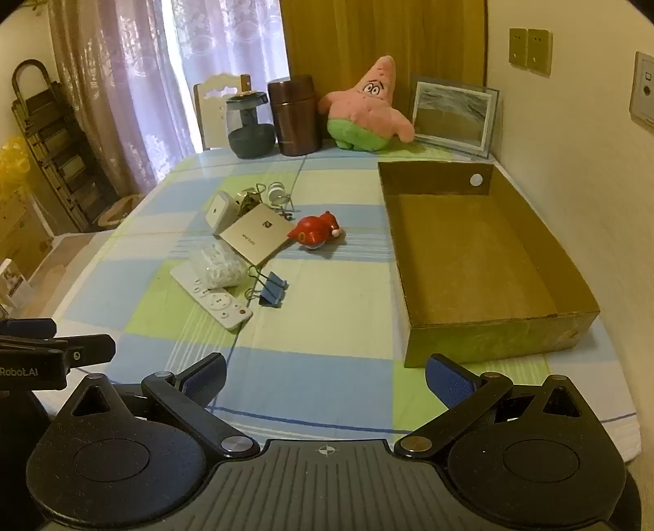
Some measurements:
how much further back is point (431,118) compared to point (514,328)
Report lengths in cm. 39.7
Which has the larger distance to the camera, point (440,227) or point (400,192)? point (400,192)
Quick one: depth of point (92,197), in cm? 174.2
